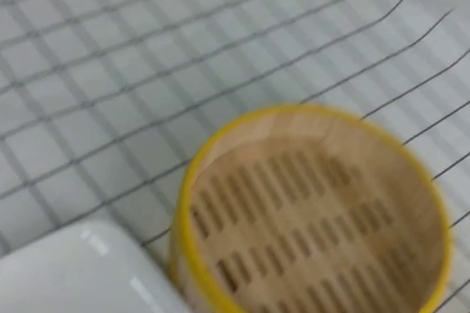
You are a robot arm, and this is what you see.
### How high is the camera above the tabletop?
~45.9 cm

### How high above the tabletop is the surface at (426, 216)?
~4.4 cm

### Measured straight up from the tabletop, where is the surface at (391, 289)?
~2.4 cm

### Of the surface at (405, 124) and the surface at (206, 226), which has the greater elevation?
the surface at (206, 226)

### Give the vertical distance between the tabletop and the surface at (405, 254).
~2.4 cm

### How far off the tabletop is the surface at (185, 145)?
~0.0 cm

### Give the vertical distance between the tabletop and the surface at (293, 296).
~2.4 cm

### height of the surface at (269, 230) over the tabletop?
~2.3 cm

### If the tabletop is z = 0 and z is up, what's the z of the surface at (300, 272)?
~2.4 cm

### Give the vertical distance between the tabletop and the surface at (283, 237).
~2.4 cm

